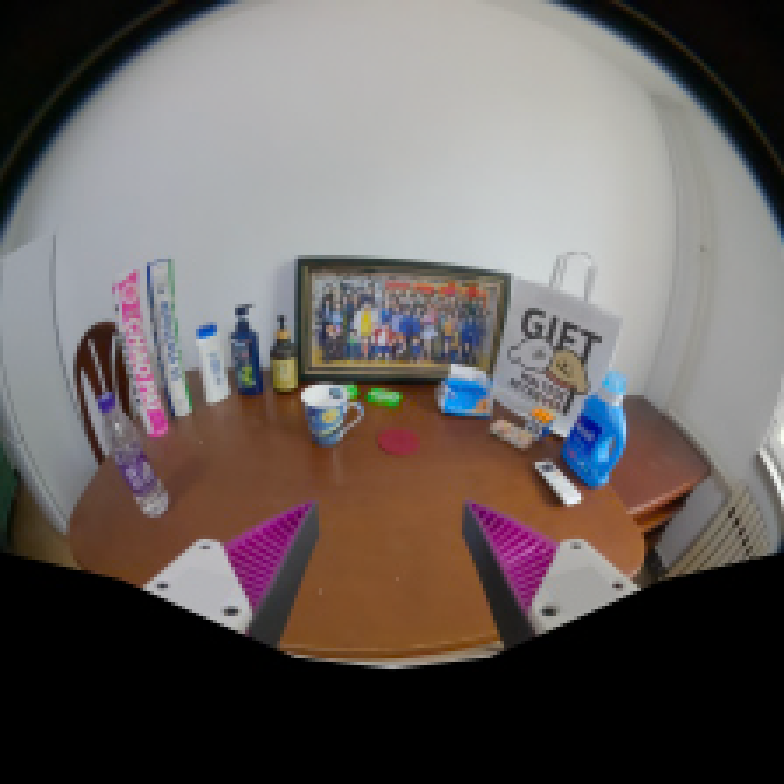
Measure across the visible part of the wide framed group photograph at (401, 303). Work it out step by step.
Physical span ~ 32.3 cm
Endpoints: (400, 378), (403, 263)
Span in the image = sqrt((403 - 400)**2 + (378 - 263)**2) = 115 px
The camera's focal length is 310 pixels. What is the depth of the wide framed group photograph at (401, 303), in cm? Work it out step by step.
Distance = focal length * physical span / span in the image = 310 * 32.3 / 115 = 87.1 cm
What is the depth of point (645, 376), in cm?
114.1
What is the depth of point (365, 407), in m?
0.759
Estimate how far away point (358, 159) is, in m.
0.646
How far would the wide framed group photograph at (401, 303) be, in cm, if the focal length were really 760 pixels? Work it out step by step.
Distance = focal length * physical span / span in the image = 760 * 32.3 / 115 = 213.5 cm
